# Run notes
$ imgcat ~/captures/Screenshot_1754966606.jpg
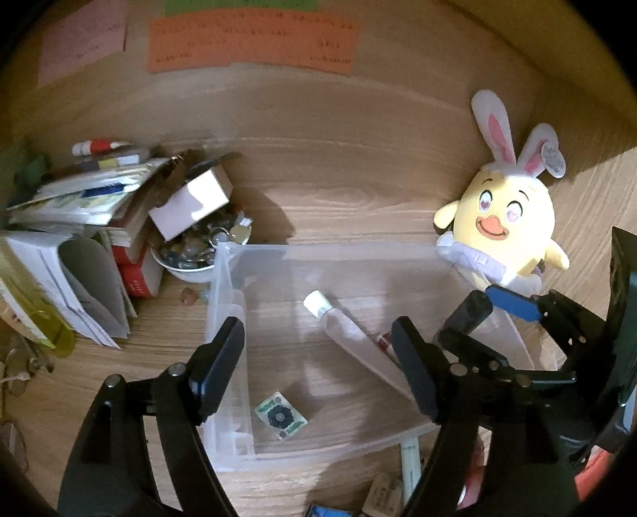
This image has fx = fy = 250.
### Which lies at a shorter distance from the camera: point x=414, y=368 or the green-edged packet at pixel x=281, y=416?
Point x=414, y=368

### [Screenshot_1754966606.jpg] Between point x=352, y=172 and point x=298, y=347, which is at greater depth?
Point x=352, y=172

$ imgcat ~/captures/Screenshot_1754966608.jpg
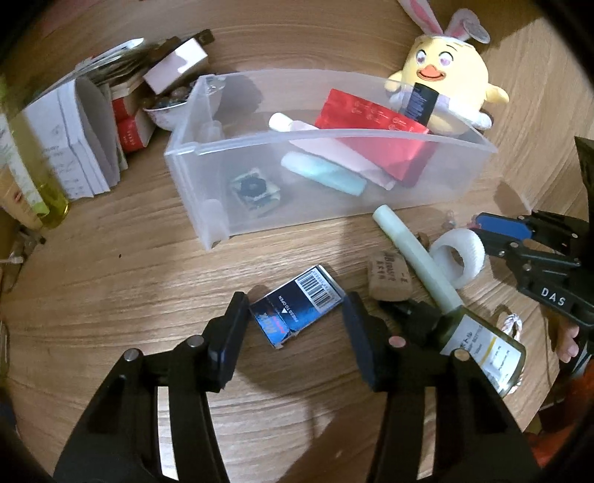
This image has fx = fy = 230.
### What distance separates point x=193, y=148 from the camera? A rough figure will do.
About 9 centimetres

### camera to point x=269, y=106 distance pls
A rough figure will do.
About 22 centimetres

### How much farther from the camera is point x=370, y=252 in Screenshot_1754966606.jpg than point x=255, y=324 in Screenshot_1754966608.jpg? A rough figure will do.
10 centimetres

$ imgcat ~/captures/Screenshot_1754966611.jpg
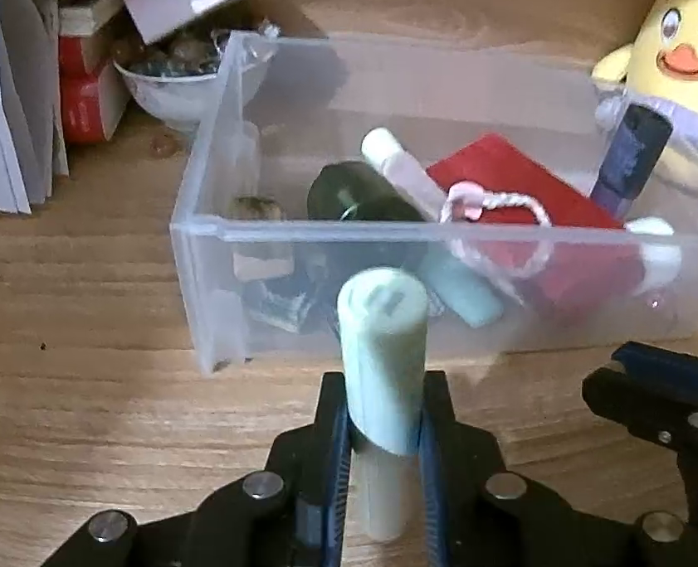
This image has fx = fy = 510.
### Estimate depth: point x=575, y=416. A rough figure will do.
About 20 centimetres

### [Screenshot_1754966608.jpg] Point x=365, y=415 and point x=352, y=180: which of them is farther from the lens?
Point x=352, y=180

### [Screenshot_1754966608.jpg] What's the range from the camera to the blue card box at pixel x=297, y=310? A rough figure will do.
About 12 centimetres

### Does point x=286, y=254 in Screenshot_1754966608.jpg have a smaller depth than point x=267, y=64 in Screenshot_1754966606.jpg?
Yes

